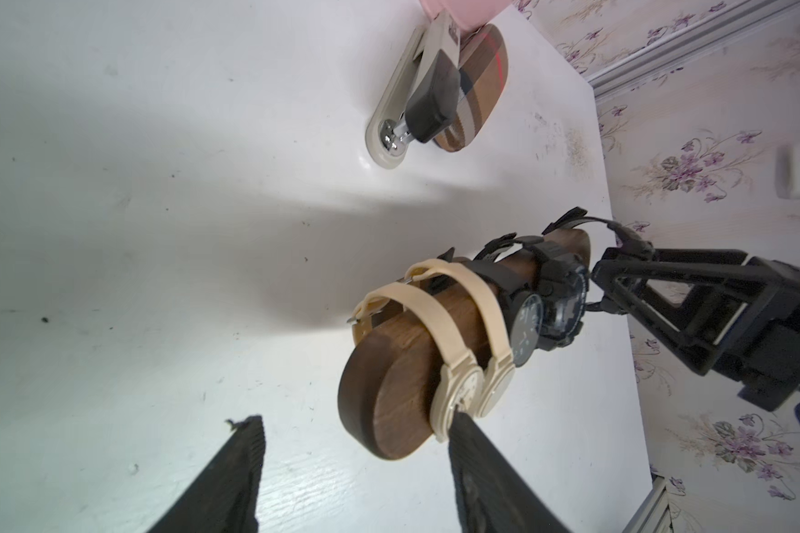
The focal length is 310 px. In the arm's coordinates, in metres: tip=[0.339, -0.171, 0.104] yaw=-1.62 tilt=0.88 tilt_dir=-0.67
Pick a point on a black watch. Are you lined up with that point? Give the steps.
Black watch: at (562, 272)
Going straight down, the gripper lands at: (356, 427)
Gap right in the picture ≈ 0.146 m
Gap up in the picture ≈ 0.059 m
Picture right, in the arm's axes = (cos(yaw), sin(yaw)) = (cos(-1.62), sin(-1.62)) = (-0.049, -0.999)
Picture up, in the arm's axes = (-sin(yaw), cos(yaw)) = (0.999, -0.049)
Move = gap right * picture right + gap up * picture up = 0.146 * (-0.049, -0.999) + 0.059 * (0.999, -0.049) = (0.052, -0.149) m
New position = tip + move = (0.339, -0.171) + (0.052, -0.149) = (0.391, -0.320) m
Distance to move = sqrt(0.052^2 + (-0.149)^2) = 0.158 m
Lined up (within 0.02 m)? 0.158 >= 0.02, so no
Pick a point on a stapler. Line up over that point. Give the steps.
Stapler: at (414, 113)
Going straight down, the gripper lands at: (356, 427)
Gap right in the picture ≈ 0.075 m
Gap up in the picture ≈ 0.161 m
Picture right, in the arm's axes = (cos(yaw), sin(yaw)) = (cos(-1.62), sin(-1.62)) = (-0.049, -0.999)
Picture up, in the arm's axes = (-sin(yaw), cos(yaw)) = (0.999, -0.049)
Move = gap right * picture right + gap up * picture up = 0.075 * (-0.049, -0.999) + 0.161 * (0.999, -0.049) = (0.157, -0.083) m
New position = tip + move = (0.339, -0.171) + (0.157, -0.083) = (0.496, -0.254) m
Distance to move = sqrt(0.157^2 + (-0.083)^2) = 0.178 m
Lined up before the move (within 0.02 m)? 0.178 >= 0.02, so no
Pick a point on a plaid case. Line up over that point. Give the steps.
Plaid case: at (484, 52)
Going straight down, the gripper lands at: (356, 427)
Gap right in the picture ≈ 0.176 m
Gap up in the picture ≈ 0.265 m
Picture right, in the arm's axes = (cos(yaw), sin(yaw)) = (cos(-1.62), sin(-1.62)) = (-0.049, -0.999)
Picture up, in the arm's axes = (-sin(yaw), cos(yaw)) = (0.999, -0.049)
Move = gap right * picture right + gap up * picture up = 0.176 * (-0.049, -0.999) + 0.265 * (0.999, -0.049) = (0.256, -0.189) m
New position = tip + move = (0.339, -0.171) + (0.256, -0.189) = (0.595, -0.360) m
Distance to move = sqrt(0.256^2 + (-0.189)^2) = 0.318 m
Lined up before the move (within 0.02 m)? 0.318 >= 0.02, so no
